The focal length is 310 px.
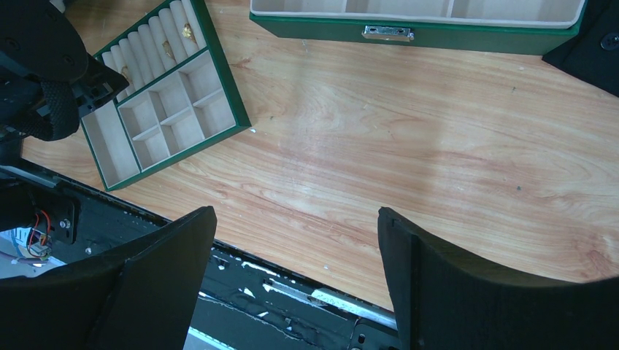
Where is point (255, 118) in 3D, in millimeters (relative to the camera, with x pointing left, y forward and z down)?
(55, 334, -58)

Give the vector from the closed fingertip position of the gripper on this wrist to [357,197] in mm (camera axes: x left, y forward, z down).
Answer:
(-56, 159, 5)

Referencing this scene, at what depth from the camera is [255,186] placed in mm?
346

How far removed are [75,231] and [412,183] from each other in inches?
18.52

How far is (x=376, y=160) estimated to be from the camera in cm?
29.7

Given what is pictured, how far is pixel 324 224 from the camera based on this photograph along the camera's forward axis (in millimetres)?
324

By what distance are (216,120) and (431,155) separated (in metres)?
0.23

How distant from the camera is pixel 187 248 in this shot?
0.378ft

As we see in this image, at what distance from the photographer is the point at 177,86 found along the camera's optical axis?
358 mm

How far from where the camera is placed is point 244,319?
37.2cm

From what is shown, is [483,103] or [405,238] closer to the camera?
[405,238]

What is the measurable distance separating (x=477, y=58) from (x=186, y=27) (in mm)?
279

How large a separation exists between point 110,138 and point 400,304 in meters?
0.42

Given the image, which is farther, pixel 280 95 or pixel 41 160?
pixel 41 160

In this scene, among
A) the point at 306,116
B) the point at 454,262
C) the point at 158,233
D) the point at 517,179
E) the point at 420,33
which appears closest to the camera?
the point at 454,262

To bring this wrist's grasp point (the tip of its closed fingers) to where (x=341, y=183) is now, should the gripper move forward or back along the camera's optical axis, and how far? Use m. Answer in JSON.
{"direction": "forward", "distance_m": 0.163}

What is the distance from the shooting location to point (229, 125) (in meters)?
0.34

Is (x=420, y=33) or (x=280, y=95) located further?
(x=280, y=95)

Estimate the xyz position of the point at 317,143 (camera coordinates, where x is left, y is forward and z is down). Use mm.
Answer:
(-11, 315, -30)

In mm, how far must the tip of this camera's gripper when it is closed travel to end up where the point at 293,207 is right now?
185

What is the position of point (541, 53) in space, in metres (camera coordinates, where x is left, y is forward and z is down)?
(-0.180, 0.237, -0.092)

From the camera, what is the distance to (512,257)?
0.879 feet

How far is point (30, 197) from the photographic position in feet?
1.50

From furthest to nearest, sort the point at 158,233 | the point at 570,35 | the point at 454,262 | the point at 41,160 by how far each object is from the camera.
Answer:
the point at 41,160 → the point at 570,35 → the point at 158,233 → the point at 454,262

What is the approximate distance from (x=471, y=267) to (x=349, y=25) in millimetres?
211

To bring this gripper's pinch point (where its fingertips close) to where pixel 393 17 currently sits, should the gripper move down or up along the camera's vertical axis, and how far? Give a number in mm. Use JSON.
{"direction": "up", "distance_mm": 129}

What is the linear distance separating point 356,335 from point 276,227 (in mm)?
140
